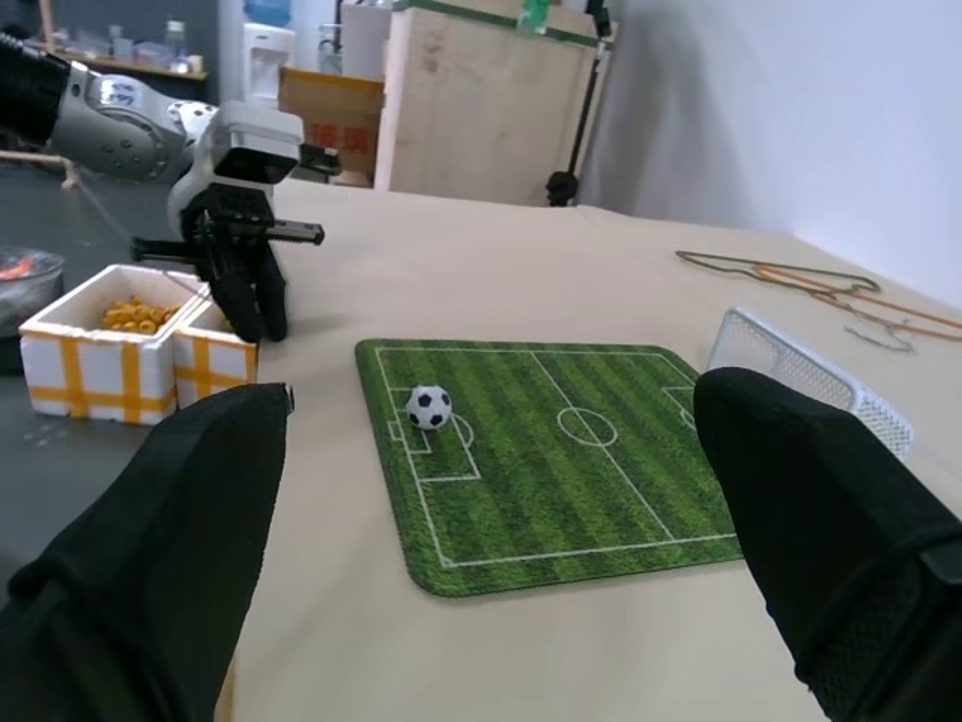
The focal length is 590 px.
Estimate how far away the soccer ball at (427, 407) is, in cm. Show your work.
True size: about 2.3 cm
Edges: (406, 407), (451, 407)
Apparent size = 451 - 406 = 45 px
Depth = focal length * true size / apparent size = 590 * 2.3 / 45 = 30.2 cm
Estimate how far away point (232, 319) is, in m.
0.34
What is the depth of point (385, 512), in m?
0.24
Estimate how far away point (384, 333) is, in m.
0.39
